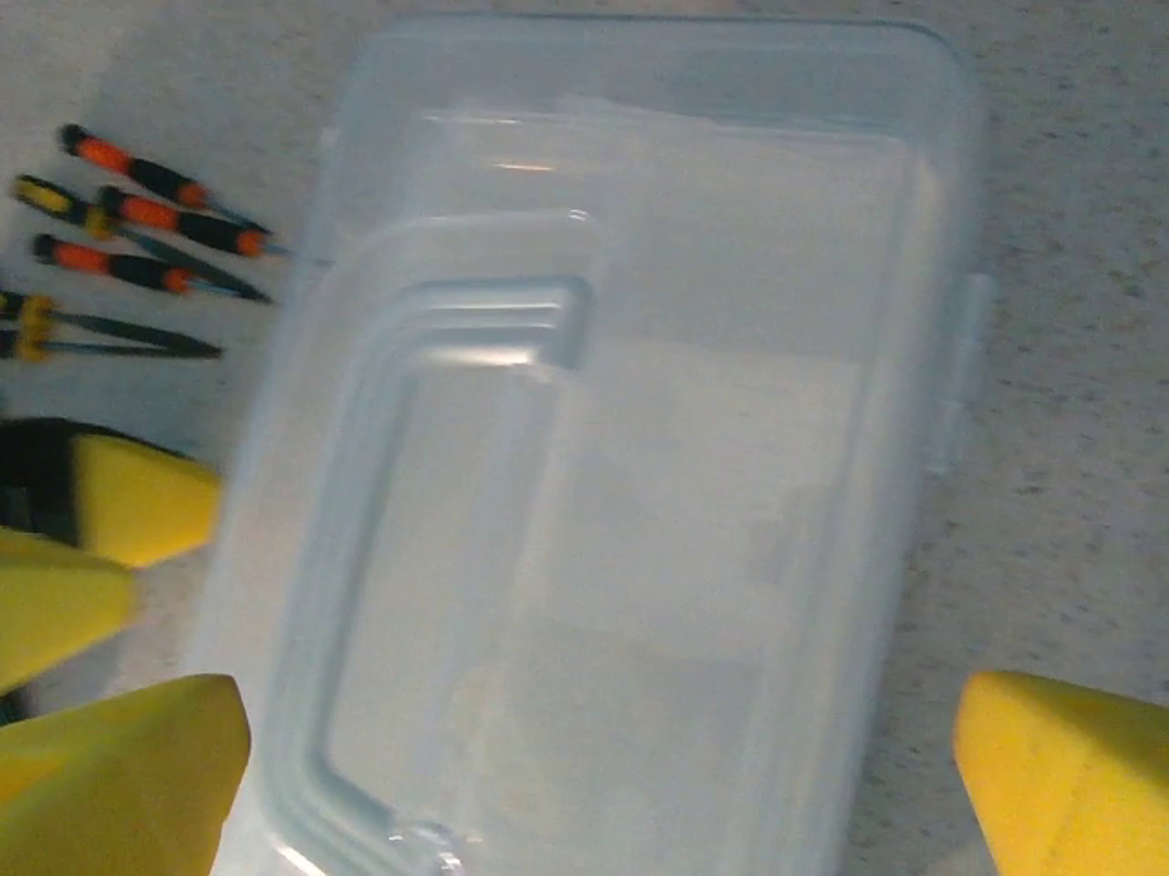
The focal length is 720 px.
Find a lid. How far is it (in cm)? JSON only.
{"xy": [731, 365], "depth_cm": 25.4}
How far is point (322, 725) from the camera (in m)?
0.28
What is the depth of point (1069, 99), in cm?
23.4
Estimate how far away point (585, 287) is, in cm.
27.4
